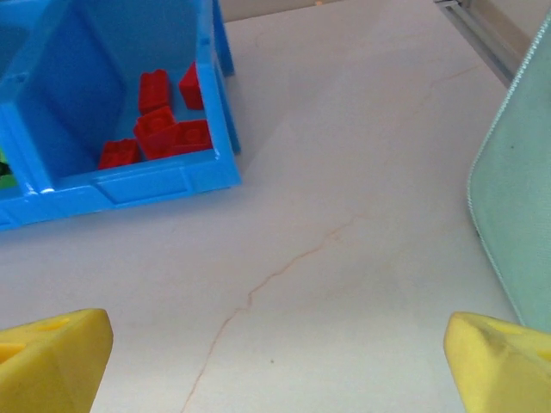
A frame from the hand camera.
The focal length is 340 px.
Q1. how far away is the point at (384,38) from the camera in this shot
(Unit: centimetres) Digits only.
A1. 41.1

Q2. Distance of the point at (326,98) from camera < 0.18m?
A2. Nope.

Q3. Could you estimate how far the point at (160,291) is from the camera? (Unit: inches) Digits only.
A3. 10.1

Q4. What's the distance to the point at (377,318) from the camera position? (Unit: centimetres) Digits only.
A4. 22.4

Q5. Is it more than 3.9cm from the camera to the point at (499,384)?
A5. Yep.

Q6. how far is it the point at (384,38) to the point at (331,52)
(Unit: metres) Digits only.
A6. 0.069

